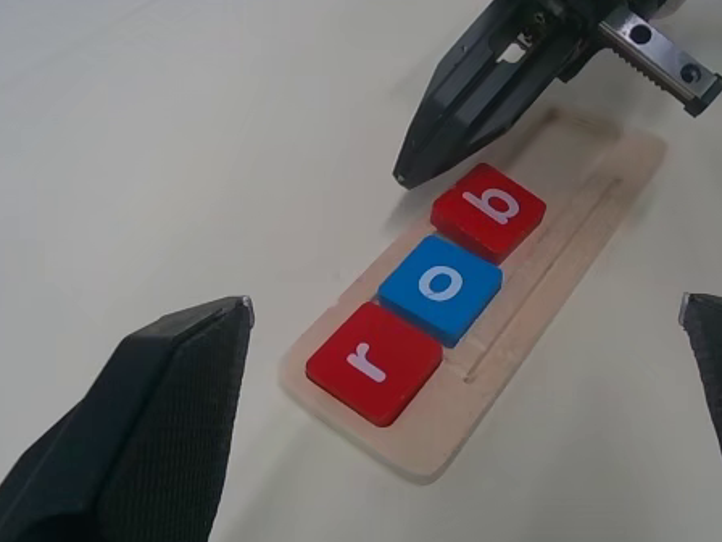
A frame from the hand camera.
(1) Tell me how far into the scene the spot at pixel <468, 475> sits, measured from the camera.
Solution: 0.182m
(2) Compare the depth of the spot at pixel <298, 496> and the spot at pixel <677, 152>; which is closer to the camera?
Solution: the spot at pixel <298, 496>
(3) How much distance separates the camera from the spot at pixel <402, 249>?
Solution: 0.239m
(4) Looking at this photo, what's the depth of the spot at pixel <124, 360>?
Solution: 0.077m
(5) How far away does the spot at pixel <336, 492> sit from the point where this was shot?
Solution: 0.185m
